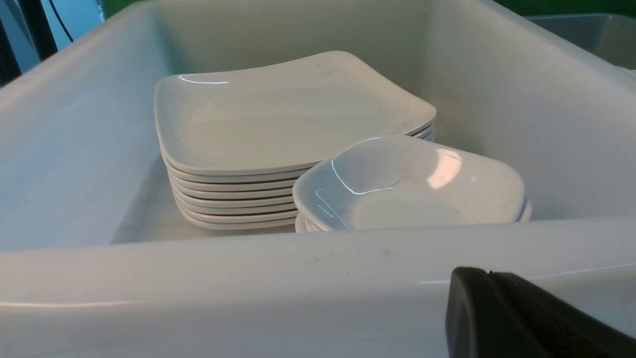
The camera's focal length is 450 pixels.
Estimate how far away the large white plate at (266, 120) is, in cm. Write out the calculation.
True span ≈ 22.8 cm
Opposite edges: (158, 134), (414, 95)
Span in the image = sqrt((414 - 158)^2 + (134 - 95)^2) = 259 px
Distance from the camera = focal length * true span / span in the image = 450 * 22.8 / 259 = 39.6 cm
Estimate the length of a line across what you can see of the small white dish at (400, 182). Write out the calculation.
True span ≈ 12.8 cm
Opposite edges: (294, 185), (519, 176)
Span in the image = sqrt((519 - 294)^2 + (185 - 176)^2) = 225 px
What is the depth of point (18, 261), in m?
0.140
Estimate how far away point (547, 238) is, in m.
0.144
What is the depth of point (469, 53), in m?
0.438
